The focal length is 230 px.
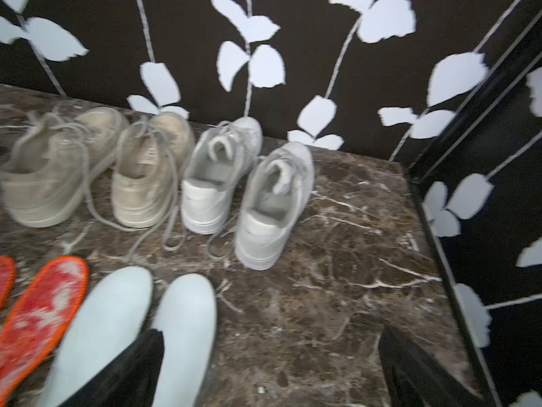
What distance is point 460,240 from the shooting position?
48.1 centimetres

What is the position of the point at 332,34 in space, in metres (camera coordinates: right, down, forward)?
(0.111, -0.285, 0.423)

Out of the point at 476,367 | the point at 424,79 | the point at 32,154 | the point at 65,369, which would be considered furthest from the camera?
the point at 424,79

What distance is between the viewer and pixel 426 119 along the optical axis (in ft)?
1.73

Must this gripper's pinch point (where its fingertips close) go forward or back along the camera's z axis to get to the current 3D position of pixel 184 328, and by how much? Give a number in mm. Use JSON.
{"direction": "forward", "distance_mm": 199}

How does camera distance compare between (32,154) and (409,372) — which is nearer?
(409,372)

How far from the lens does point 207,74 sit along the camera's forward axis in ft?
1.62

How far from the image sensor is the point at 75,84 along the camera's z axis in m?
0.53

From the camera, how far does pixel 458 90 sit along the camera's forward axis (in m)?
0.48

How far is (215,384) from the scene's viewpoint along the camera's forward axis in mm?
282

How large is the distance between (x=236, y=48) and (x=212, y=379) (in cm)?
51.8

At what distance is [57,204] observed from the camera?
1.116 feet

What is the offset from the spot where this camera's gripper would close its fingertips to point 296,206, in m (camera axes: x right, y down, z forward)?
(0.039, -0.048, 0.251)

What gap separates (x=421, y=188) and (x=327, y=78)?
1.223 ft

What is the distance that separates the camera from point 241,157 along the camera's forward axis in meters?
0.36

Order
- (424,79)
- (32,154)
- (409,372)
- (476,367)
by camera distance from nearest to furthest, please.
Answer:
(409,372), (32,154), (476,367), (424,79)

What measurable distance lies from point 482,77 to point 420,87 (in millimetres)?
109

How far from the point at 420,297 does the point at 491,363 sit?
0.504ft

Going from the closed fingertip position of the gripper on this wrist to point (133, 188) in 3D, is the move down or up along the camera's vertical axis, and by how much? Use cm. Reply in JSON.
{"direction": "up", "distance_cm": 7.3}

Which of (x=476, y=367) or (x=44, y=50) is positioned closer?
(x=476, y=367)

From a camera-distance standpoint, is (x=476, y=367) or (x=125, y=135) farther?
(x=476, y=367)

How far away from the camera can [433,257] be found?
450mm

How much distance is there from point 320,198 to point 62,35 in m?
0.60

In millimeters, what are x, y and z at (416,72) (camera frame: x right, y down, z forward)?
(287, -239, 458)

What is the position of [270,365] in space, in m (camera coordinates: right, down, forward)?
(-0.001, 0.202, 0.302)

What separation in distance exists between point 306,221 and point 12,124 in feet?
2.00

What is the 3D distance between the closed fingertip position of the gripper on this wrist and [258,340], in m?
0.26
